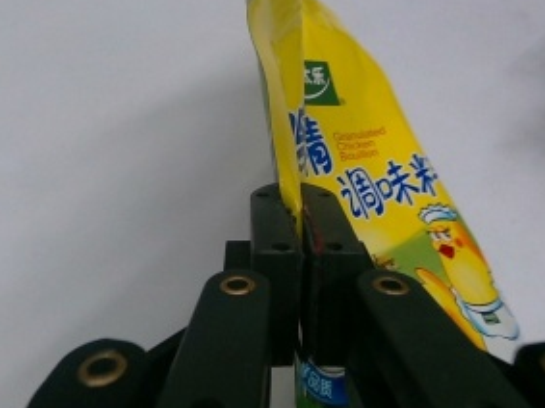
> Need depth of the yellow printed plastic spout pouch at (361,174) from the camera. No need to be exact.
16 cm.
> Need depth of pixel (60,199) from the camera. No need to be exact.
19 cm.
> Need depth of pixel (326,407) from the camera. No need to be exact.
9 cm.
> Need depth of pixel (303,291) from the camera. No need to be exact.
9 cm.
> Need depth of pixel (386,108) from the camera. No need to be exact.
18 cm.
